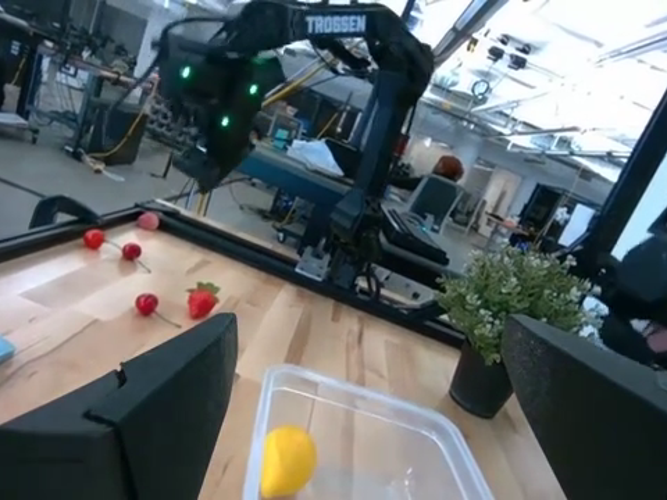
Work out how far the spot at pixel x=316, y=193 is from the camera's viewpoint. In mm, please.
998 millimetres
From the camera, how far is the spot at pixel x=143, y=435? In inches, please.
2.5 inches
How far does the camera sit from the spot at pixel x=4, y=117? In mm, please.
3406 millimetres
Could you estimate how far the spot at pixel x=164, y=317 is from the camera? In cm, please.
50.0 centimetres
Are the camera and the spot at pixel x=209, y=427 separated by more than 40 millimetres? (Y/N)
Y
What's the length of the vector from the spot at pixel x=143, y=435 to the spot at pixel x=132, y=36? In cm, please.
465.1 centimetres
